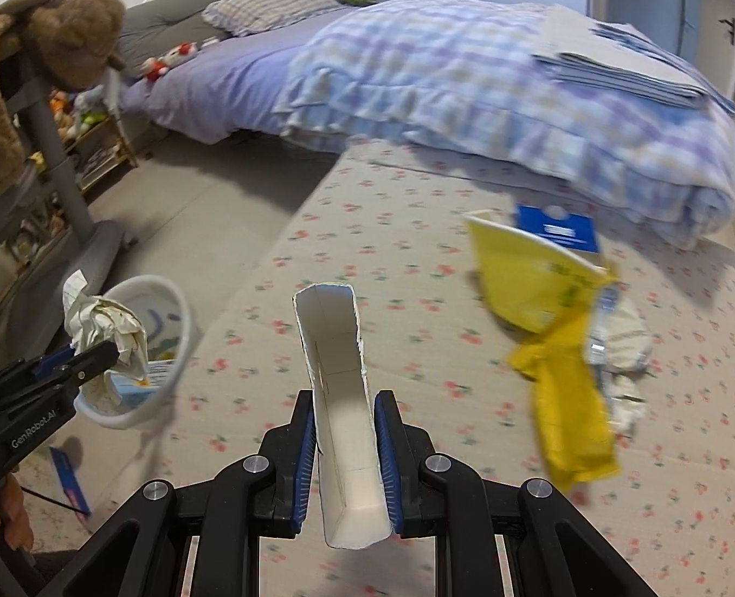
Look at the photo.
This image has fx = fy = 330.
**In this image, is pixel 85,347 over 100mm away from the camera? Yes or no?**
yes

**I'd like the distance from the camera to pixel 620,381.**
20.0cm

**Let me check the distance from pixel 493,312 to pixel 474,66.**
28.8cm

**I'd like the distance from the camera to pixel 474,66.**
31.0cm

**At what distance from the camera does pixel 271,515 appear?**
5.9cm

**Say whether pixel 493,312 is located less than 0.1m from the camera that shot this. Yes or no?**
no

